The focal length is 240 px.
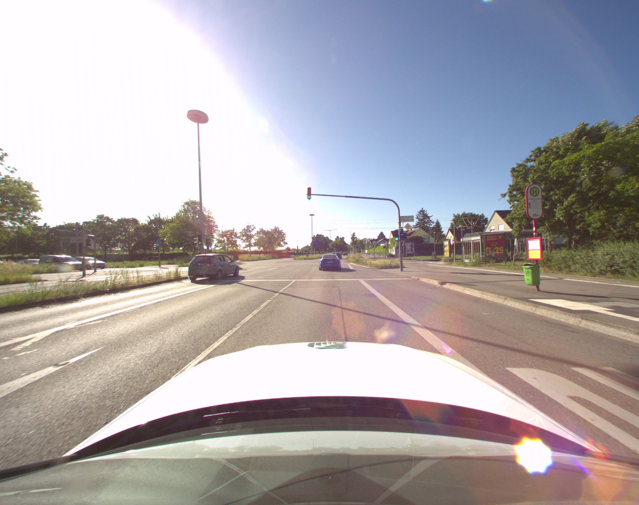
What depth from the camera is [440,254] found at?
50.4m

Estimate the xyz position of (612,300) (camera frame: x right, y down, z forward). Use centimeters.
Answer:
(739, 126, 612)

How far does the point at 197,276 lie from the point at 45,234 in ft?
233

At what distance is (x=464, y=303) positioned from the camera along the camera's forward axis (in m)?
6.79

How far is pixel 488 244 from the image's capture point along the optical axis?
19652mm

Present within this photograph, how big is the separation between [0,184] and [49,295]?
74.9 feet

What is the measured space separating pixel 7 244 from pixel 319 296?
8625 cm

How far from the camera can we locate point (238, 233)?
72.2m

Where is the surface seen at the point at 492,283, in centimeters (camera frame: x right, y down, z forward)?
(690, 130, 976)

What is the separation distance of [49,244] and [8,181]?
48271mm

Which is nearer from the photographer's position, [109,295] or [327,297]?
[327,297]

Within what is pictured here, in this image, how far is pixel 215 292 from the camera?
9232 mm

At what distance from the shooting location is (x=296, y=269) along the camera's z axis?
2196 centimetres

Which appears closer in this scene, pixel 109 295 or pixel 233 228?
pixel 109 295

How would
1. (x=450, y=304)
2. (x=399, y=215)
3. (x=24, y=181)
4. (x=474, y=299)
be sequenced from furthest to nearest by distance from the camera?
(x=24, y=181), (x=399, y=215), (x=474, y=299), (x=450, y=304)

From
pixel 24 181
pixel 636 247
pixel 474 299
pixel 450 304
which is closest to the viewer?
pixel 450 304

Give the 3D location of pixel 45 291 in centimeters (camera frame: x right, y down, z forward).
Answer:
(-916, 132, 787)

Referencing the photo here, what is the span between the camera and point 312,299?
24.5ft

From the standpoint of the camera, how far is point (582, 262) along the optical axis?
11.6 metres

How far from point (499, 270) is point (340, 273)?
10.1m

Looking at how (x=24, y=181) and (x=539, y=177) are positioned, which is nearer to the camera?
(x=539, y=177)

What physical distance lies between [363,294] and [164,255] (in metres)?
76.5

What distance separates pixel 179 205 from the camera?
50043 millimetres
